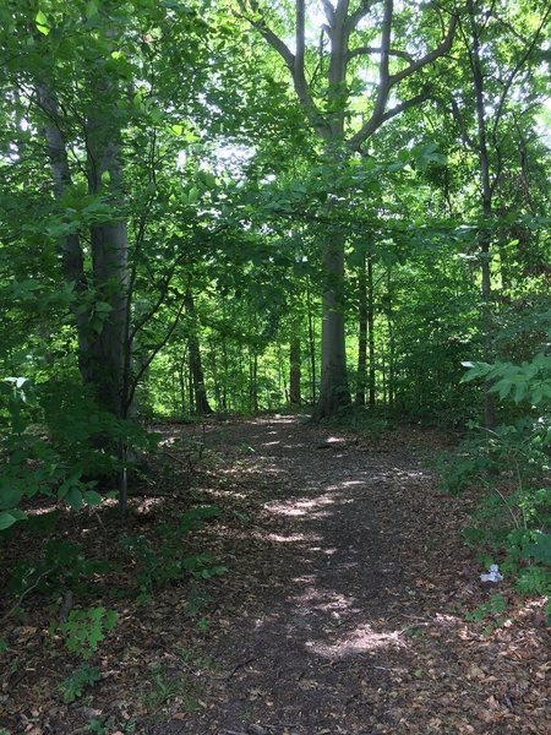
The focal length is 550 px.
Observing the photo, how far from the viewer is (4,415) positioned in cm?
351

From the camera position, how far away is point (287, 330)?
1489cm

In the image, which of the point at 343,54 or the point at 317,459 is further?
the point at 343,54

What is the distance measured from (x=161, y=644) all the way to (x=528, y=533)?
2532mm

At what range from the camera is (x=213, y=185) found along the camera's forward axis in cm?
371

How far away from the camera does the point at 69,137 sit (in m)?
4.82

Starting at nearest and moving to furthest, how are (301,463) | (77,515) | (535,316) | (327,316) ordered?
(535,316)
(77,515)
(301,463)
(327,316)

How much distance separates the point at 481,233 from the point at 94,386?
3592 millimetres

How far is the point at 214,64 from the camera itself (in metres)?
4.62

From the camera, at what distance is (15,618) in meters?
3.81

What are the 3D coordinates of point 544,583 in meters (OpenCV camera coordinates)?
(1.67, 1.35, 3.44)

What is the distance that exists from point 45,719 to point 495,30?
8083mm

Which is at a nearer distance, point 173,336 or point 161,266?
point 161,266

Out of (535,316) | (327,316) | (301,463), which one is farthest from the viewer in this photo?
(327,316)

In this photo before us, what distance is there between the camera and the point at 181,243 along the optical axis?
14.5ft

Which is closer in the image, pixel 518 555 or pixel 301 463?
pixel 518 555

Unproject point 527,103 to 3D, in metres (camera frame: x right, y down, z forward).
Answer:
(3.36, -3.53, 7.39)

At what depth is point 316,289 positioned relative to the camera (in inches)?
212

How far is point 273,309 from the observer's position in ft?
14.7

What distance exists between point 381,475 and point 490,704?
5278mm

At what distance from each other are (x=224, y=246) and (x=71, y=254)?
183 centimetres

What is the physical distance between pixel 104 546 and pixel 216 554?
1.06 meters

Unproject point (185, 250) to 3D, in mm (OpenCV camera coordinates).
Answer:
(-726, -944, 4465)
